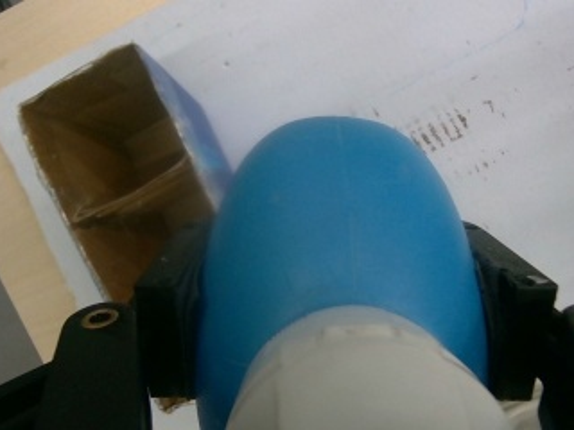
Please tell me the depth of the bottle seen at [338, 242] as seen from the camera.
7.0 centimetres.

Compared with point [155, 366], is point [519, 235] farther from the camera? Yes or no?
Yes.

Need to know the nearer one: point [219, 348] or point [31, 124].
Point [219, 348].

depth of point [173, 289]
7.2 centimetres.

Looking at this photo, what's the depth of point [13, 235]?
47.0 centimetres.

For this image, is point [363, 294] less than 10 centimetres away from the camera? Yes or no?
Yes.

